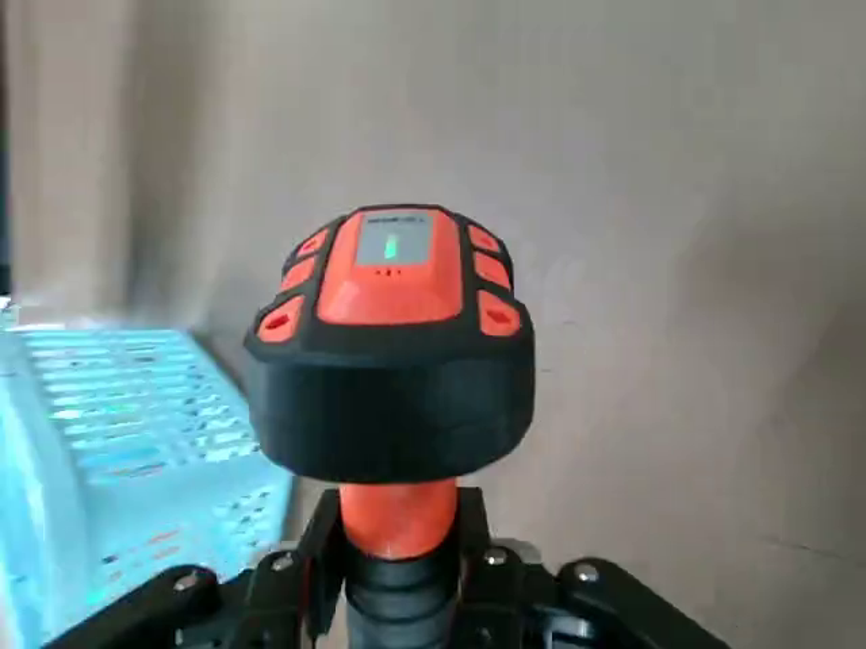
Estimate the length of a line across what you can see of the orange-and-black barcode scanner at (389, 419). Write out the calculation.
Physical span ≈ 11.5 cm
Edges: (389, 206), (389, 618)
Apparent span = 618 - 206 = 412 px
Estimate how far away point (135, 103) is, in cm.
63.1
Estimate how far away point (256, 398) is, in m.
0.12
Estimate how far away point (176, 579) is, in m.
0.10
